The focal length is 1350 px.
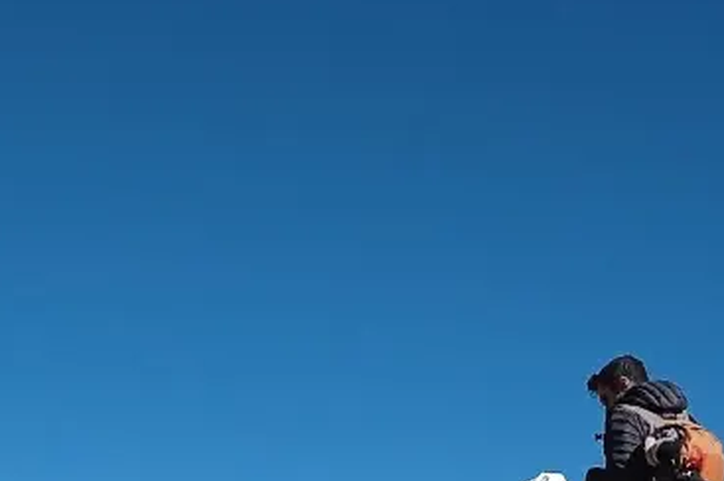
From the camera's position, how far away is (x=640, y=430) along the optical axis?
981cm

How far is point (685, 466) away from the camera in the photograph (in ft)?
30.9

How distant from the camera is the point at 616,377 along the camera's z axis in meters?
10.6

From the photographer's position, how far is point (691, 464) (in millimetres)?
9436
